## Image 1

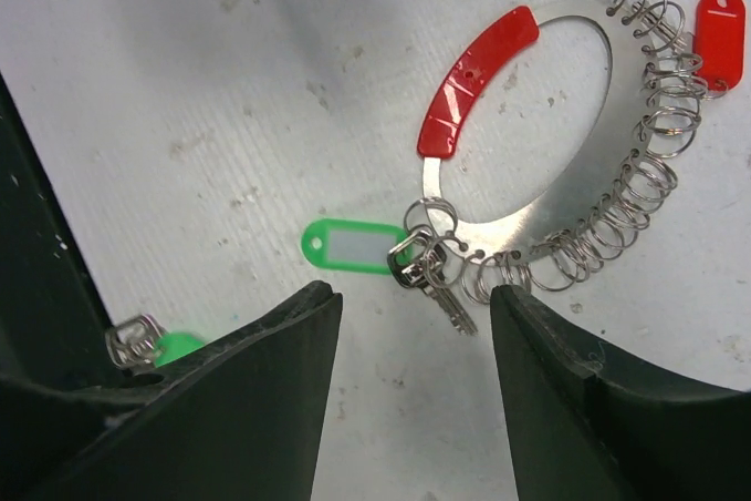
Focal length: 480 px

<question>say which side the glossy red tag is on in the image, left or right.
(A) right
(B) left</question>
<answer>A</answer>
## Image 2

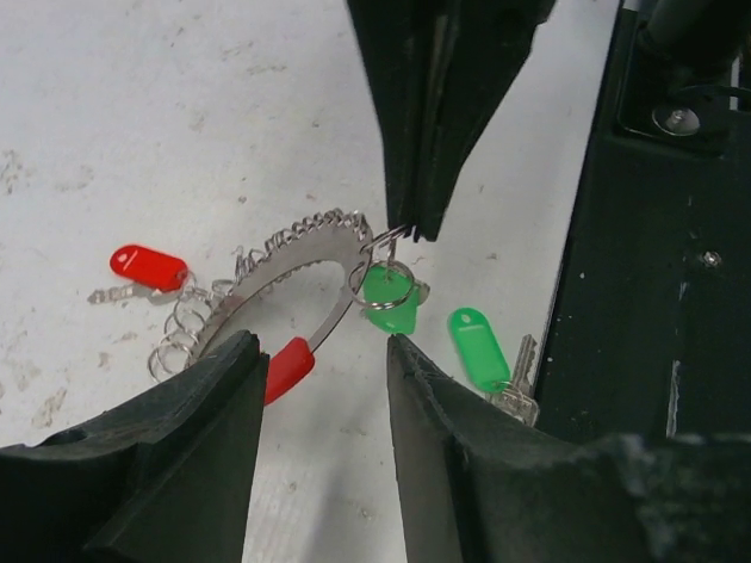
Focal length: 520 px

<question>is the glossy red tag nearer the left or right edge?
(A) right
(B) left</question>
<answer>B</answer>
